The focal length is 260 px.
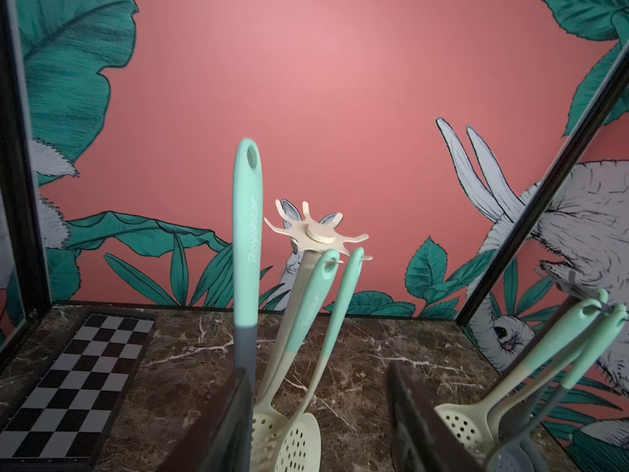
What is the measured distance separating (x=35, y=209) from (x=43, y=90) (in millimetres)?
198

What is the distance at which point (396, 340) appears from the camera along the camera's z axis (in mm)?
767

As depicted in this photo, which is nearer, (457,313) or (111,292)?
(111,292)

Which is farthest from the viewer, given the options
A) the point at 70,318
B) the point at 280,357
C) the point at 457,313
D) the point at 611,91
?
the point at 457,313

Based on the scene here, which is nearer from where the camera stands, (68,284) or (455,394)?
(68,284)

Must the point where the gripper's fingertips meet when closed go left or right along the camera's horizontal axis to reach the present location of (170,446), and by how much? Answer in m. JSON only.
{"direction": "left", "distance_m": 0.220}

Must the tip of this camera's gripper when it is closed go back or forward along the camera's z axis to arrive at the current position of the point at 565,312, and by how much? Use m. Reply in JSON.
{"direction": "forward", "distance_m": 0.219}

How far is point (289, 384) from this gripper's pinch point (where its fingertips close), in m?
0.522

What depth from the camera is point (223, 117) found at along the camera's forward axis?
0.499 meters

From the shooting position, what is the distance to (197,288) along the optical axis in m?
0.653

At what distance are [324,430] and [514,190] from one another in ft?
2.589

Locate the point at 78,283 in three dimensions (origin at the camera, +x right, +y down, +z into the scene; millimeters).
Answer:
(-505, 94, 572)

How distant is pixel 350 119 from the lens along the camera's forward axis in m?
0.568

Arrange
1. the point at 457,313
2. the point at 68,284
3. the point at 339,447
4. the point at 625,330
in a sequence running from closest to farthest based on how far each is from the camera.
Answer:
1. the point at 339,447
2. the point at 68,284
3. the point at 625,330
4. the point at 457,313

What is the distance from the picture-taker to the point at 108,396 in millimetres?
409

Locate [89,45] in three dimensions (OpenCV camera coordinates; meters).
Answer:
(-0.349, -0.277, 0.404)

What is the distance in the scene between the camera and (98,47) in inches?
16.05

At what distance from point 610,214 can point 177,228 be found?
1040mm

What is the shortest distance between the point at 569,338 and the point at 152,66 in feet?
2.259

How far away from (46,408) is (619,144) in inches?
49.24

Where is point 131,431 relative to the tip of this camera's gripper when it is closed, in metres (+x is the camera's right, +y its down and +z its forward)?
(-0.282, 0.232, 0.317)

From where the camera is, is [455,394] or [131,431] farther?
[455,394]

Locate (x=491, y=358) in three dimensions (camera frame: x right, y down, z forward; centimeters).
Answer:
(59.0, 38.2, 88.8)

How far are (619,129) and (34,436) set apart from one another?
1271 millimetres

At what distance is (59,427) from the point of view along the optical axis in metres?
0.364

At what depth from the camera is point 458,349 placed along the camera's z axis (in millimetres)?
822

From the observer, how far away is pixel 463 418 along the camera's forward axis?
0.401m
